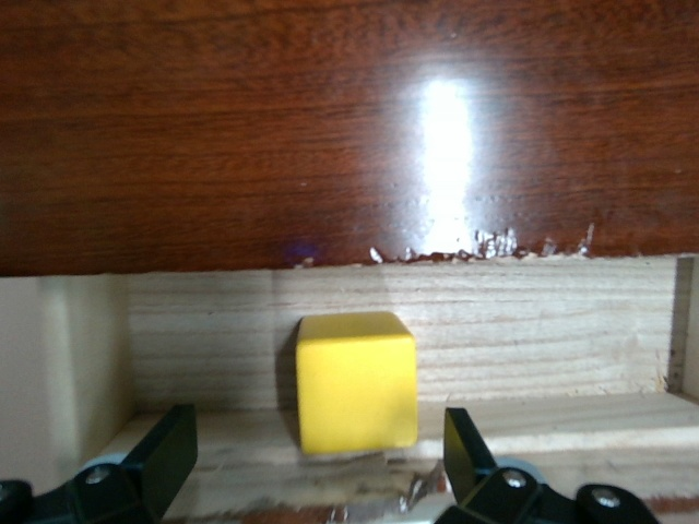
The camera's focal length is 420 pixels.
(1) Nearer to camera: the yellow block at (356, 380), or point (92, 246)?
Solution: Should be point (92, 246).
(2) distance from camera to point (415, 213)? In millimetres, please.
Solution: Maybe 131 mm.
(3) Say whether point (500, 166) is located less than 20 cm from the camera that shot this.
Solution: Yes.
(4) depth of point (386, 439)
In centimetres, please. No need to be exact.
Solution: Somewhere near 18 cm.
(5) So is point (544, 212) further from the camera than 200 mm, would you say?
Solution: No.
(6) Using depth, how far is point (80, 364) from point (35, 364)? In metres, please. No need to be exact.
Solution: Straight line: 0.08 m.
